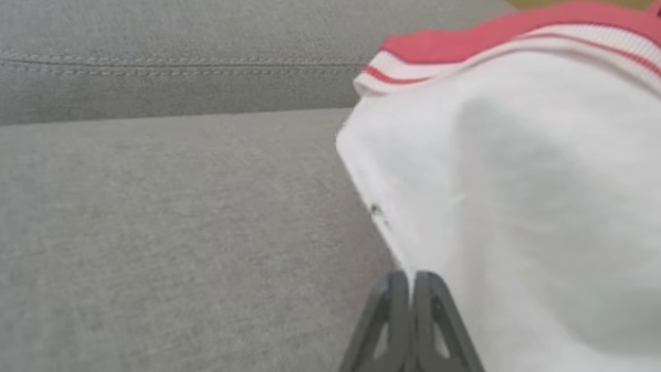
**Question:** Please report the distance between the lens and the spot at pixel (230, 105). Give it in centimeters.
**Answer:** 37.9 centimeters

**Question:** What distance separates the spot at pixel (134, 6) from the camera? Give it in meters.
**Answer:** 0.384 meters

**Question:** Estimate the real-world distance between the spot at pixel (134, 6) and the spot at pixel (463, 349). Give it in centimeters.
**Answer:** 36.5 centimeters

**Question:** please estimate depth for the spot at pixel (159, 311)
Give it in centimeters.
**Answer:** 12.5 centimeters

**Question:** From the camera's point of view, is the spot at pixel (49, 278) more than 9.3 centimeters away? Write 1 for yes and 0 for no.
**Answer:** 1

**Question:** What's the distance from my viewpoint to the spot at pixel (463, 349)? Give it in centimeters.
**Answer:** 8.0 centimeters

